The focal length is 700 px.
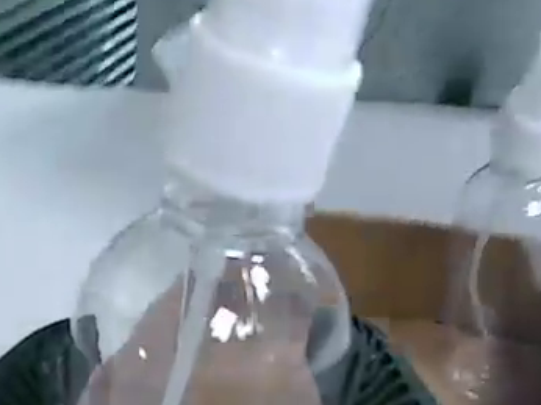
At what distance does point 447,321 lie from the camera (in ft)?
1.048

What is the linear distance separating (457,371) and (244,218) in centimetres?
23.4

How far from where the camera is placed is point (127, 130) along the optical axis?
0.571m

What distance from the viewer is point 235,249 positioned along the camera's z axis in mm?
102

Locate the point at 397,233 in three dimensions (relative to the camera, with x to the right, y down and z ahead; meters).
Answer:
(0.054, 0.014, 0.305)

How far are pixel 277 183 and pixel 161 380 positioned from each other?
3.5 centimetres

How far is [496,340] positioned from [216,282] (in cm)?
24.0

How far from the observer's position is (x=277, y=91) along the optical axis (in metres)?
0.092

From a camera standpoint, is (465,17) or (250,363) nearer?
(250,363)

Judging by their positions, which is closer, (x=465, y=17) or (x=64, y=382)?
(x=64, y=382)

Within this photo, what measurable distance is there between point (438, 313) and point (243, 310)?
0.764 ft

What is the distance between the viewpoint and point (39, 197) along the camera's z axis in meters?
0.491

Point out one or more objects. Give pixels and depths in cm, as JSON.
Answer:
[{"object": "capped bottle", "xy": [216, 399], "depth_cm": 10.5}]

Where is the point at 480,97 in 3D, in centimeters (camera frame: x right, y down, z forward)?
(14.0, -6.9, 48.6)

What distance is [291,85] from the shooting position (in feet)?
0.300

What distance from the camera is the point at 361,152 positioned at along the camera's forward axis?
487 mm

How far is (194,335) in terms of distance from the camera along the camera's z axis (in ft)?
0.338

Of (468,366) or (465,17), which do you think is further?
(465,17)
